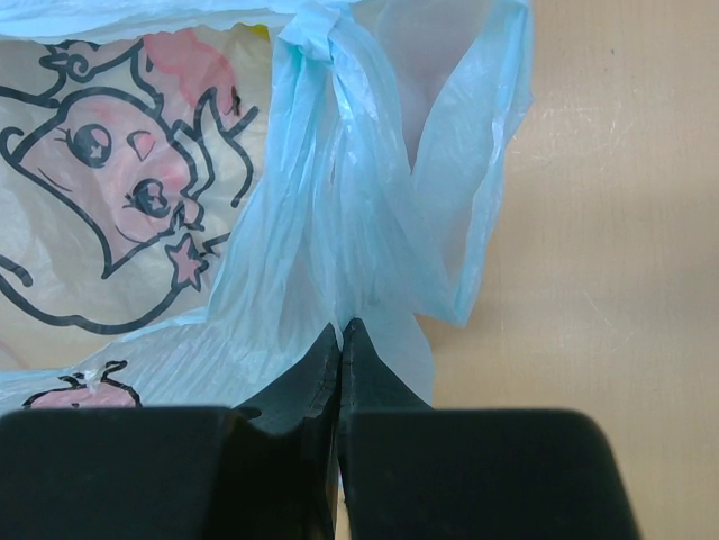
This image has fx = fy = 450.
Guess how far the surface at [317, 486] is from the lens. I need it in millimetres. 60 millimetres
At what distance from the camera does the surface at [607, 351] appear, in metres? 0.207 metres
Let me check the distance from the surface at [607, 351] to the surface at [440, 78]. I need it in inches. 5.9 inches
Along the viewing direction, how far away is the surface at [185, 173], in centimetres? 24.0 centimetres
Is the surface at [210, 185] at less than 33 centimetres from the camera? yes
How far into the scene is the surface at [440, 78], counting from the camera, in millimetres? 205 millimetres
